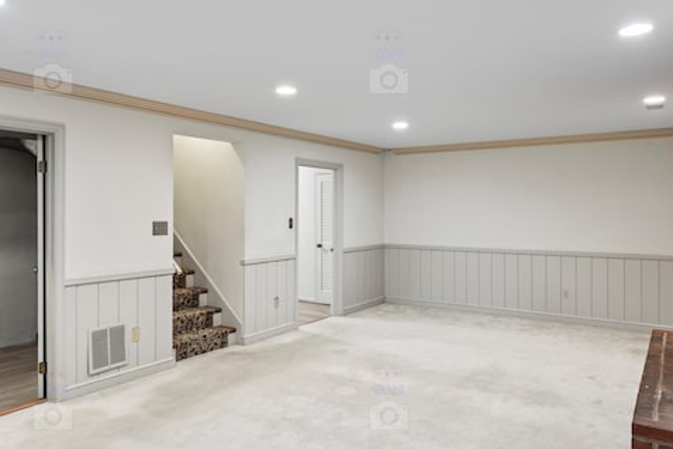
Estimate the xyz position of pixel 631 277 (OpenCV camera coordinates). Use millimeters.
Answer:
(3362, 607, 6010)

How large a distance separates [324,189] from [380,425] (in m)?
4.59

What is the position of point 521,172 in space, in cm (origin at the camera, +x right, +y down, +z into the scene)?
(236, -67, 668)

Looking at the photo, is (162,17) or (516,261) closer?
(162,17)

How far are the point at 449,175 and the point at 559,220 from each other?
1.54 metres

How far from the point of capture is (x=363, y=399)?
3851 millimetres

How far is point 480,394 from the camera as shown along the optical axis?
3.95 m

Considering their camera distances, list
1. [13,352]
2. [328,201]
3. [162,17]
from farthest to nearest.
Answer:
[328,201]
[13,352]
[162,17]

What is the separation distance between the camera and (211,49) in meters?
2.97

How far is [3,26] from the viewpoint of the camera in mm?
2572

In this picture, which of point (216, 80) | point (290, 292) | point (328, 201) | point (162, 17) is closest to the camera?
point (162, 17)

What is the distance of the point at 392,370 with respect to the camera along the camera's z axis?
454 centimetres

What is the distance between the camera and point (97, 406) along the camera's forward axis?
3716mm

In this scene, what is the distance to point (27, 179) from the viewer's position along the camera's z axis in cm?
541

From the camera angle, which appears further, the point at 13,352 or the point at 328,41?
the point at 13,352

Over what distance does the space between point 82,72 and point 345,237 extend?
4178 mm

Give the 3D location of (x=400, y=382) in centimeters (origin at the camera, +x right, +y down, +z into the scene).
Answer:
(51, 126, 424)

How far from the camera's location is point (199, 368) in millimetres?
4601

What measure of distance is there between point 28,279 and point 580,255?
20.2 feet

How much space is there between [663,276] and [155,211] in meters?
5.39

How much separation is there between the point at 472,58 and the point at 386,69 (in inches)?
22.1

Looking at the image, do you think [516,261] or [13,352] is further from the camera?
[516,261]

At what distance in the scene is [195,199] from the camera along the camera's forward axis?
5.82m
